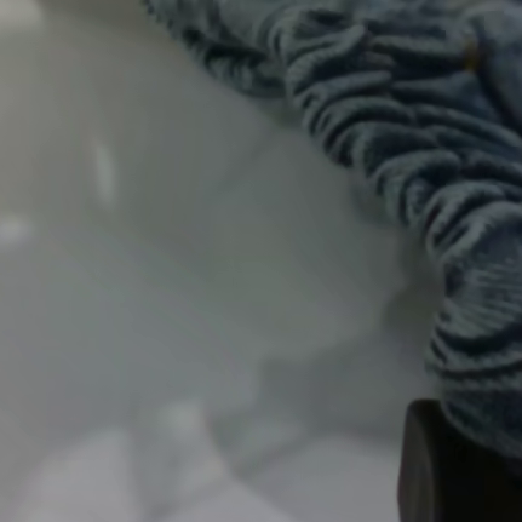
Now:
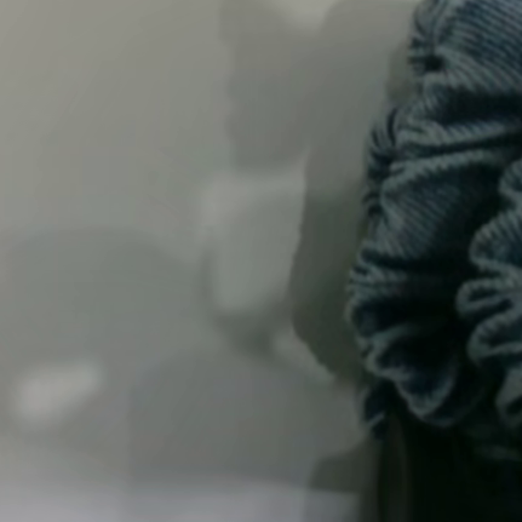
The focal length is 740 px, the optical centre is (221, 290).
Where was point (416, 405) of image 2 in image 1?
moved
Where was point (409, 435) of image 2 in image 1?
on the gripper
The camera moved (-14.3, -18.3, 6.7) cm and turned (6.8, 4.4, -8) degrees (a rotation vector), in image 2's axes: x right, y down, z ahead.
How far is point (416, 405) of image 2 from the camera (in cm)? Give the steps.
Same point in image 1: it moved, so can't triangulate
Estimated depth: about 11.0 cm
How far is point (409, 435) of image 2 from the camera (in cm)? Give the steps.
Same point in image 1: it moves with the camera, so can't triangulate
Estimated depth: about 11.4 cm
